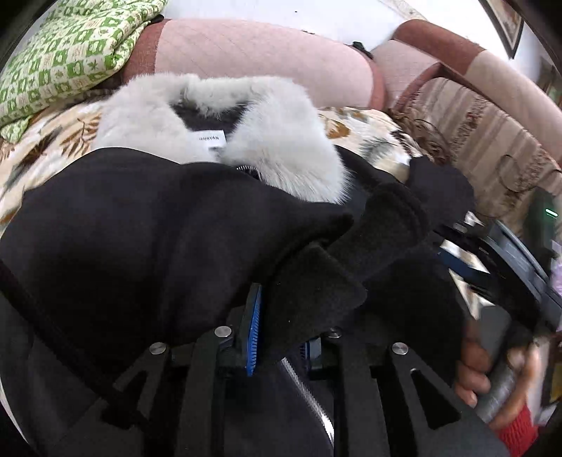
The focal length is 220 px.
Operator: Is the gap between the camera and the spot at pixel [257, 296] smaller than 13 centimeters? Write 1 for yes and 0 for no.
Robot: 1
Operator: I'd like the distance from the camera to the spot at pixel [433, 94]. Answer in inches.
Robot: Somewhere near 19.5 inches.
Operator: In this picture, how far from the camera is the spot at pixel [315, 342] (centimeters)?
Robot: About 7.9 centimeters.
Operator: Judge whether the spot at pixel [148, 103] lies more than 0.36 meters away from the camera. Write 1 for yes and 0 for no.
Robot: 0
